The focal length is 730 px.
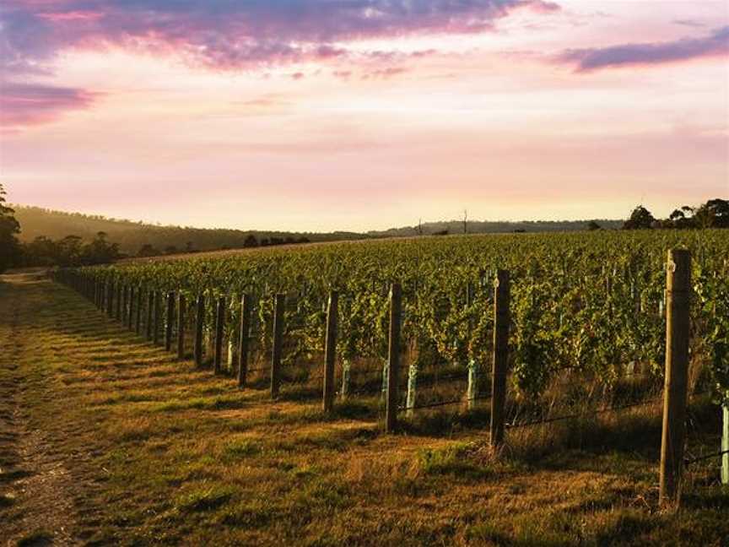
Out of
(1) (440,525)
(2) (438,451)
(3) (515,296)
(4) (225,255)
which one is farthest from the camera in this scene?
(4) (225,255)

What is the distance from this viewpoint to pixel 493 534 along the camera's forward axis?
6.52 metres

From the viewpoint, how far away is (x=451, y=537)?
21.5ft

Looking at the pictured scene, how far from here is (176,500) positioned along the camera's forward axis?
25.5 ft

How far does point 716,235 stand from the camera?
50875mm

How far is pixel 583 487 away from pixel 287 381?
8813 millimetres

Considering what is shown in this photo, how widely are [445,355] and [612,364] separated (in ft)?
9.82

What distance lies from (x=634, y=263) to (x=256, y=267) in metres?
17.4

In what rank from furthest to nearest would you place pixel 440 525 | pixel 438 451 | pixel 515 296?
pixel 515 296 → pixel 438 451 → pixel 440 525

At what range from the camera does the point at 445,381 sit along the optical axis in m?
14.5

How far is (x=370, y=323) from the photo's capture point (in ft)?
48.5

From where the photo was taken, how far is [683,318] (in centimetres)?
696

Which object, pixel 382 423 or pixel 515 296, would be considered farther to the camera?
pixel 515 296

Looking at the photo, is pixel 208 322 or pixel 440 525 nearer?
pixel 440 525

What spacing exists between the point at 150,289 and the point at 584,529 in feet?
78.6

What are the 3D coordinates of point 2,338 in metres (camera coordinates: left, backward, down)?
(12.52, -25.12, 2.26)

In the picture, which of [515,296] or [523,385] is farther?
[515,296]

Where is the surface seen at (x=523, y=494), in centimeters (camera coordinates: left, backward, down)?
(-167, -763, 232)

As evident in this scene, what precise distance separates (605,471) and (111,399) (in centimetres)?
950

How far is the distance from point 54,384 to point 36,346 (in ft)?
25.9

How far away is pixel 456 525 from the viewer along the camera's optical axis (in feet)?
22.3

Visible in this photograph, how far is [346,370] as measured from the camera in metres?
13.9

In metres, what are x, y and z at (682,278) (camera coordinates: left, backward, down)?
(-3.02, -6.91, 0.05)
